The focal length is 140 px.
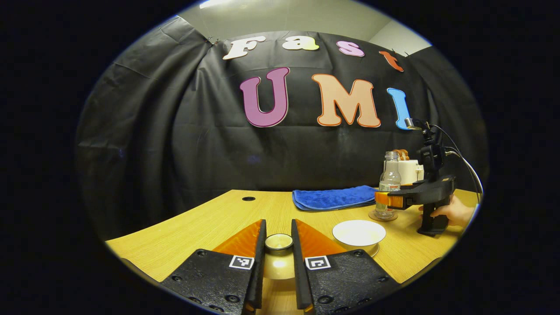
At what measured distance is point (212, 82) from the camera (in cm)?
60.5

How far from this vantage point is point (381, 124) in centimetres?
54.0

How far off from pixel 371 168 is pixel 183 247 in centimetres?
75.3

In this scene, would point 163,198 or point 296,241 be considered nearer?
point 296,241

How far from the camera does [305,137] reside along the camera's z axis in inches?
24.52

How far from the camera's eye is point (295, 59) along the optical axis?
0.60m

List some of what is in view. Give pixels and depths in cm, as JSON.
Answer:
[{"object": "lid", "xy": [278, 241], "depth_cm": 9.0}]

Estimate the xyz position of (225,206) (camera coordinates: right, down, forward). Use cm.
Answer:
(-18.6, 18.0, 43.4)

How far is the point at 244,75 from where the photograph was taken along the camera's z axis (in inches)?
24.96

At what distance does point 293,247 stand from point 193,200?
67.2 centimetres

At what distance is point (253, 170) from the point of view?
0.68 metres

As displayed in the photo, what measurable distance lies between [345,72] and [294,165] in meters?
0.64

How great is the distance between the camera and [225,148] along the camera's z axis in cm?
66.6

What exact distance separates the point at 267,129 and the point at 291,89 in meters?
0.26

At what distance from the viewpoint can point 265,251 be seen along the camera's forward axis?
83mm

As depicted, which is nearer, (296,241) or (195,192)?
(296,241)

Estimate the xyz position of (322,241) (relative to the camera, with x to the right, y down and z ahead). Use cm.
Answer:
(3.2, 6.9, 8.5)

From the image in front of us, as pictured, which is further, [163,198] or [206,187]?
[206,187]
